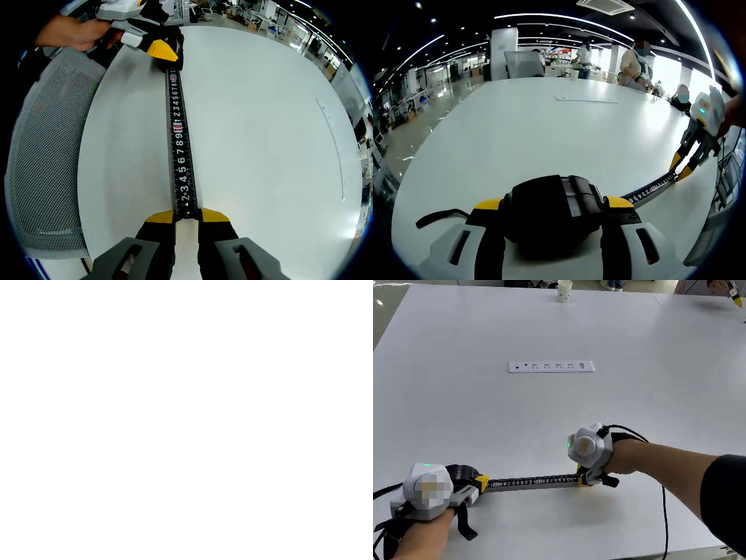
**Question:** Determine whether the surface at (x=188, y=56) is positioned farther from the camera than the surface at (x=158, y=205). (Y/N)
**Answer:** Y

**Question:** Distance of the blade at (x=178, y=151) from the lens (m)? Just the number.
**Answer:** 0.127

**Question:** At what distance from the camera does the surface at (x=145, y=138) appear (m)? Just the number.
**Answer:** 0.152

